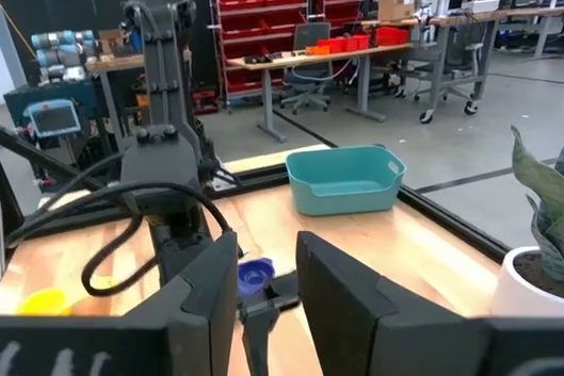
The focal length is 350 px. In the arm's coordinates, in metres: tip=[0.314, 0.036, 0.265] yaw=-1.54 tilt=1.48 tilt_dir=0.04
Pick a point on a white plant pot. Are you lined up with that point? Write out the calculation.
White plant pot: pixel (520, 300)
Going straight down, the gripper lands: below the image
Gap right in the image ≈ 0.258 m
Gap up in the image ≈ 0.177 m
Image right, in the arm's axes = (cos(yaw), sin(yaw)) = (cos(-1.54), sin(-1.54)) = (0.031, -1.000)
Image up, in the arm's axes = (-sin(yaw), cos(yaw)) = (1.000, 0.031)
Move = gap right × image right + gap up × image up = 0.258 × (0.031, -1.000) + 0.177 × (1.000, 0.031) = (0.185, -0.253) m
Target = tip + move = (0.314, 0.036) + (0.185, -0.253) = (0.499, -0.217) m
Length of the move = √(0.185² + (-0.253)²) = 0.313 m
Lined up (within 0.02 m)? 0.313 ≥ 0.02, so no
